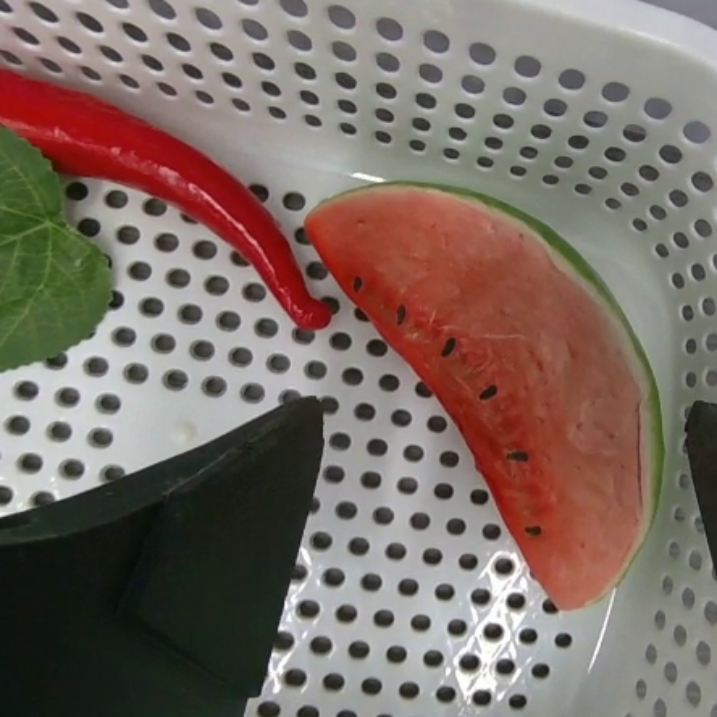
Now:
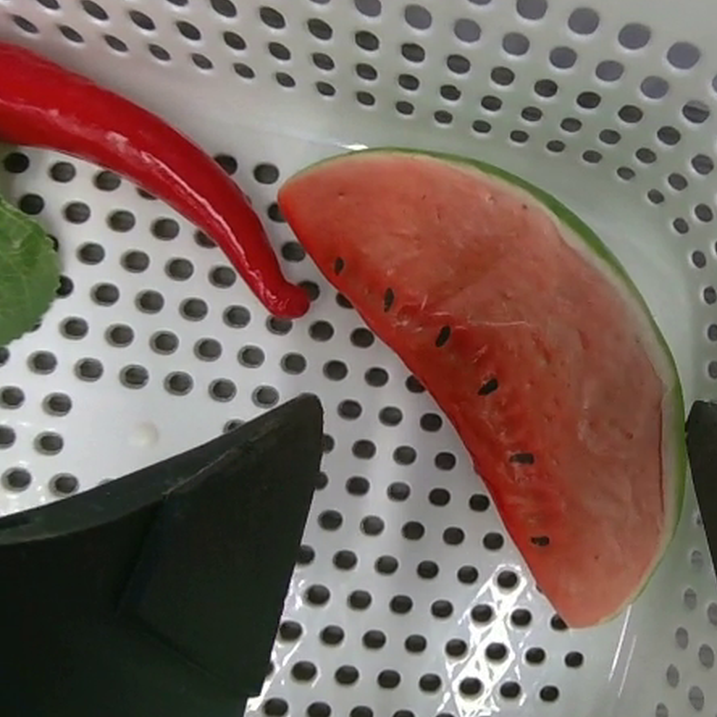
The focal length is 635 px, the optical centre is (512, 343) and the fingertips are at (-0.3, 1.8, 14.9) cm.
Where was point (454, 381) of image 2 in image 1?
[458, 387]
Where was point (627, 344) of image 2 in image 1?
[610, 356]
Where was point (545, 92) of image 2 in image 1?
[540, 135]
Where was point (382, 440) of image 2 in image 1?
[393, 440]
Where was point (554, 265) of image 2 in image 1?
[546, 286]
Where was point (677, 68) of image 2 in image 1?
[653, 118]
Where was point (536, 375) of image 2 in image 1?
[531, 382]
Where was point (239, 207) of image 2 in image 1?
[270, 230]
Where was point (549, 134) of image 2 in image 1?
[545, 169]
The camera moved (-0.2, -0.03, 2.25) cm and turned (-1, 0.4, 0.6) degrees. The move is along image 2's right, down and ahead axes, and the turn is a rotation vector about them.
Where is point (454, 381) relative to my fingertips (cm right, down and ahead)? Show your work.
In image 1: (458, 387)
Lens distortion: small
Without the rotation = (458, 387) rotated by (1, -0.4, -0.6) degrees = (454, 376)
Shift in y = 376 - 381 = -5 px, too small to triangulate
Depth ≈ 16.9 cm
Right of the camera = (x - centre x) × depth / focal length = (454 - 512) × 16.9 / 635 = -1.5 cm
Down from the camera = (y - centre y) × depth / focal length = (381 - 343) × 16.9 / 635 = 1.0 cm
Offset = (right, down, depth) - fingertips = (-1.5, 1.0, 16.9) - (-0.3, 1.8, 14.9) = (-1.2, -0.8, 2.0) cm
Would closing now pinch that exact spot? no
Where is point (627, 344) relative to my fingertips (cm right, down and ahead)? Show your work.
In image 1: (610, 356)
Lens distortion: small
Without the rotation = (610, 356) rotated by (1, -0.4, -0.6) degrees = (606, 344)
Shift in x = 606 - 627 = -21 px
Pixels from centre = 606 - 512 = 94 px
Depth = (focal length × move right - pixels from centre × move ahead) / shift = (635 × (-0.2) - 94 × 2.25) / (-21) = (-127 - 211.5) / (-21) = -338.5 / (-21) = 16.1 cm
Right of the camera = (x - centre x) × depth / focal length = (627 - 512) × 16.1 / 635 = 2.9 cm
Down from the camera = (y - centre y) × depth / focal length = (344 - 343) × 16.1 / 635 = 0.0 cm
Offset = (right, down, depth) - fingertips = (2.9, 0.0, 16.1) - (-0.3, 1.8, 14.9) = (3.2, -1.8, 1.2) cm
Would closing now pinch that exact spot? no
